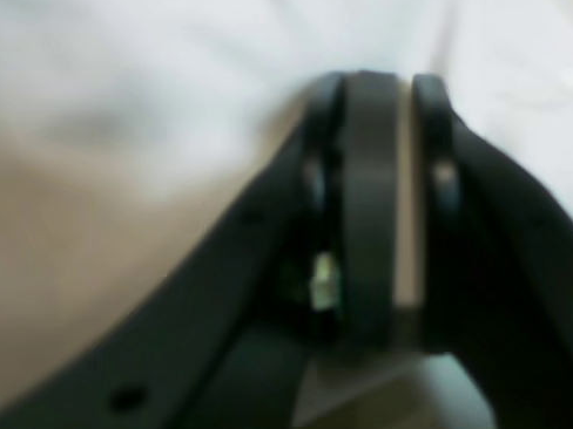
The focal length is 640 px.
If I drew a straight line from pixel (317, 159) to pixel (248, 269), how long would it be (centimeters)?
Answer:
2.4 centimeters
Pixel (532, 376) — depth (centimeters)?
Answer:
7.0 centimeters
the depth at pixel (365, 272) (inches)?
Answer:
3.6 inches
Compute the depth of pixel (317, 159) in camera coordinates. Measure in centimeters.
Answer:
9.5 centimeters
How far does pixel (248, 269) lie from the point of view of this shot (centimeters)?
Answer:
7.7 centimeters
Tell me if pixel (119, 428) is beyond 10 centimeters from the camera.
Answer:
No
